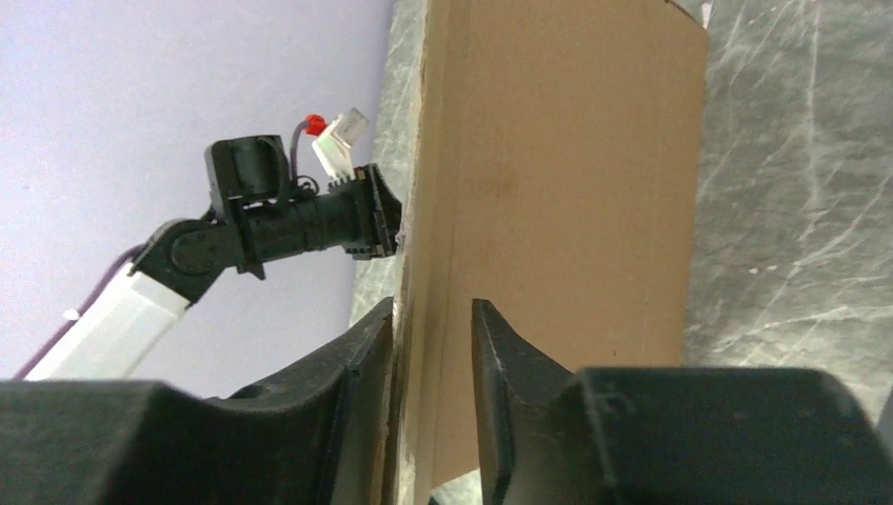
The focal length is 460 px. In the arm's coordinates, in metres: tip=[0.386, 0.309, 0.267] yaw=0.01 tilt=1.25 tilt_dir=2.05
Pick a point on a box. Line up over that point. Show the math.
Box: pixel (553, 200)
Going straight down, the gripper lands at: (437, 307)
Error right in the picture ≈ -0.009 m (as if seen from straight overhead; perspective puts the point's pixel right of the landing spot)
Error up in the picture ≈ 0.047 m
Picture right, in the arm's axes = (cos(yaw), sin(yaw)) = (cos(0.01), sin(0.01)) = (1.000, 0.010)
Picture up, in the arm's axes = (-sin(yaw), cos(yaw)) = (-0.010, 1.000)
Move = error right × picture right + error up × picture up = -0.009 × (1.000, 0.010) + 0.047 × (-0.010, 1.000) = (-0.009, 0.047) m
Target = tip + move = (0.386, 0.309) + (-0.009, 0.047) = (0.377, 0.356) m
Length of the move = √((-0.009)² + 0.047²) = 0.048 m
Lined up before the move (within 0.02 m)? 0.048 ≥ 0.02, so no
